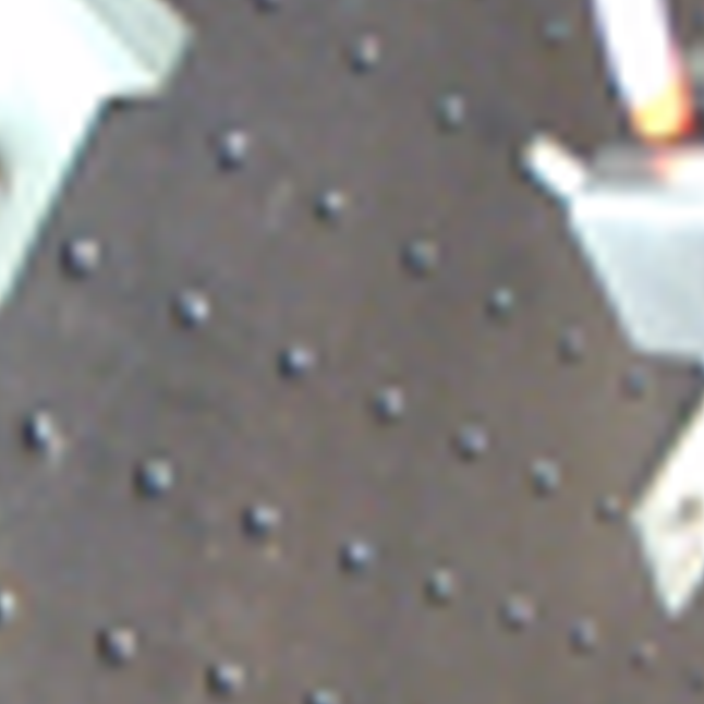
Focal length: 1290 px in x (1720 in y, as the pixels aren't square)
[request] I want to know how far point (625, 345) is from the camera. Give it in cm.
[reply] About 31.4 cm from the camera.
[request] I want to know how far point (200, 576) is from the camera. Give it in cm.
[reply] About 24.7 cm from the camera.
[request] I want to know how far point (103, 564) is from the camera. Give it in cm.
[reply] About 23.4 cm from the camera.
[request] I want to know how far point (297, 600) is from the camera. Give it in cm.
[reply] About 26.1 cm from the camera.
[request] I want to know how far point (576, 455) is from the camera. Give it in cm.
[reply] About 30.7 cm from the camera.
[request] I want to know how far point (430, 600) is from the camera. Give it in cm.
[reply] About 28.2 cm from the camera.
